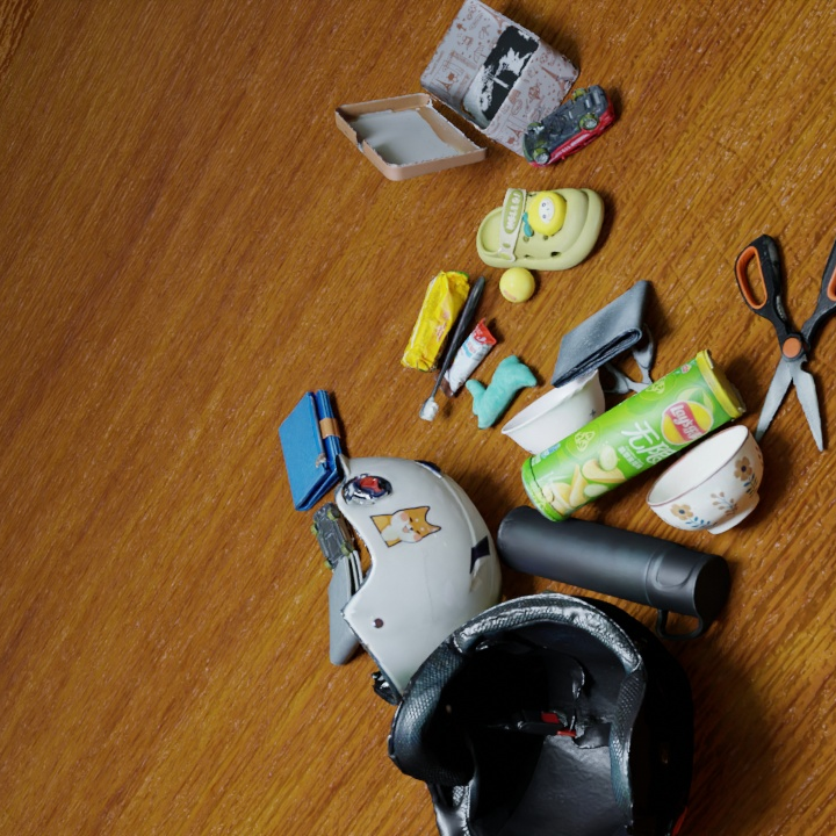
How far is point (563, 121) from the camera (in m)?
1.20
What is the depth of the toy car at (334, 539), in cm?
132.5
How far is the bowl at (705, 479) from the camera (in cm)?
96.7
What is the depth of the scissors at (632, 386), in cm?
108.5
